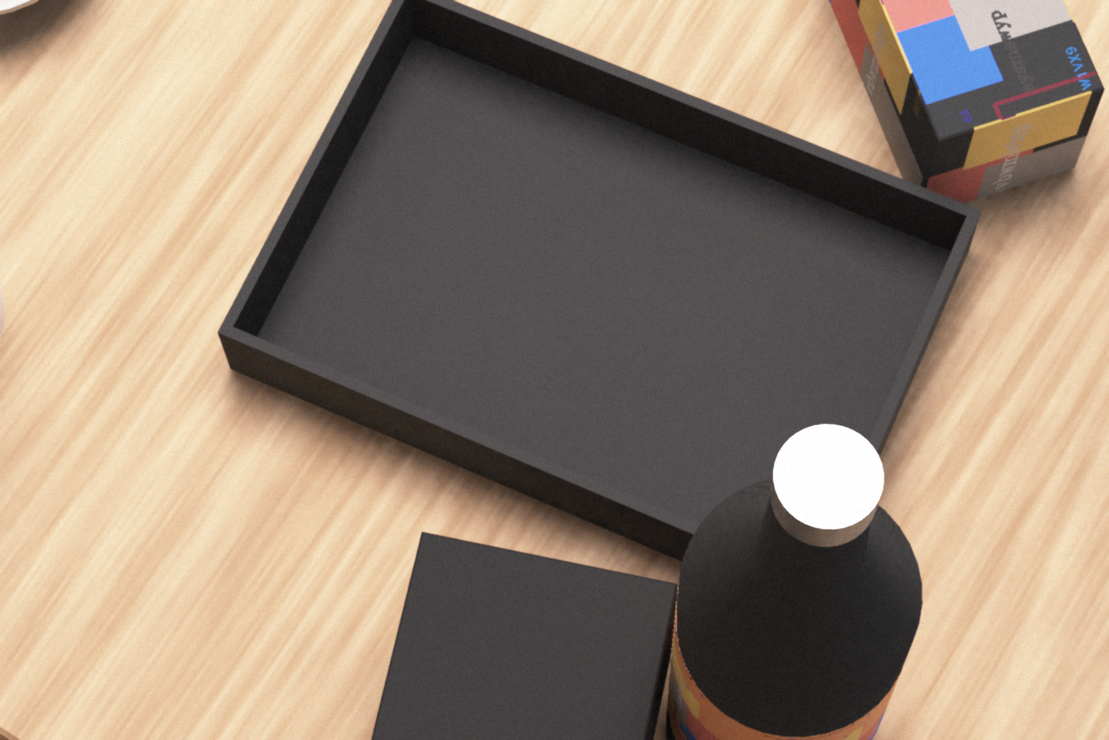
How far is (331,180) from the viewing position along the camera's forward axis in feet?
3.677

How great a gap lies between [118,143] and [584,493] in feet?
0.819

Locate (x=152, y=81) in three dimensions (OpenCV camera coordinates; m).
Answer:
(-0.164, -0.118, 1.151)

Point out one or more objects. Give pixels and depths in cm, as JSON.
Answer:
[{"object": "tray", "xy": [587, 276], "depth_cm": 111.5}]

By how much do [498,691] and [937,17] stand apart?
314 millimetres

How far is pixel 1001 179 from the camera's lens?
1116mm

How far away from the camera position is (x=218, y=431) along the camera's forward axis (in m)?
1.098

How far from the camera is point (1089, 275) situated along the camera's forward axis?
1.115 meters

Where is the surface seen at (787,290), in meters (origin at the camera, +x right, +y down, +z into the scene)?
(0.092, -0.031, 1.111)

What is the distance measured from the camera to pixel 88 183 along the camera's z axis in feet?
3.725

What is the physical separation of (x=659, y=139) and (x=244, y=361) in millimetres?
191

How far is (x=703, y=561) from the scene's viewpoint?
86.7 centimetres

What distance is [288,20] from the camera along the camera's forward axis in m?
1.159

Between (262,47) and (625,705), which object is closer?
(625,705)

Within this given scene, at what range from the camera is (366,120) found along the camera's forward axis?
3.723ft

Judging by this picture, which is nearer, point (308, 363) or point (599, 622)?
point (599, 622)

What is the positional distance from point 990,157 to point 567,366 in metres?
0.183

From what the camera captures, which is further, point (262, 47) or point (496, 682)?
point (262, 47)
